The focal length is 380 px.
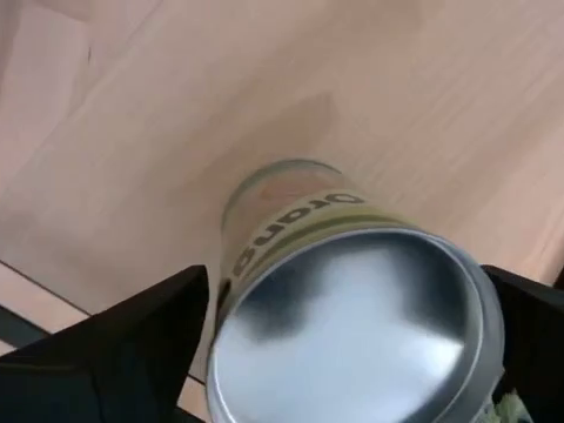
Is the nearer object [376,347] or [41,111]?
[376,347]

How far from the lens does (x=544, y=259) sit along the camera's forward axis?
1.216ft

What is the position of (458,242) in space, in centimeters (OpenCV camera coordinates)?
(9.4, 1.7, 19.5)

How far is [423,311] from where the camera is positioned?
9.6cm

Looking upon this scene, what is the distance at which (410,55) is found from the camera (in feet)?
0.54

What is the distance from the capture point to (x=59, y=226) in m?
0.16

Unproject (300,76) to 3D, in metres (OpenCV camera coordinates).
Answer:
(0.008, -0.056, 0.159)

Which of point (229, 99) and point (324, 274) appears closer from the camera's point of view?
point (324, 274)

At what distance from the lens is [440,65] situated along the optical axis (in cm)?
16.8

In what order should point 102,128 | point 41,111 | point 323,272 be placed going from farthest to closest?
point 41,111
point 102,128
point 323,272

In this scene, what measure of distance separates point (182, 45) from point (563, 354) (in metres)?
0.15

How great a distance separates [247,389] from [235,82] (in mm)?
115

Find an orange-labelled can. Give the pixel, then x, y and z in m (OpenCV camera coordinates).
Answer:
(350, 317), at (0.017, 0.027, 0.095)

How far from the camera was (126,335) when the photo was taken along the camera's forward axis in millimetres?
69

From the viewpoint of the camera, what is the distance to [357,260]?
3.62 inches

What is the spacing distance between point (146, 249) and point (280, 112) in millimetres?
83

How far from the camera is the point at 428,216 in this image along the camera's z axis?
0.616 feet

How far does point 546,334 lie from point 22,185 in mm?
181
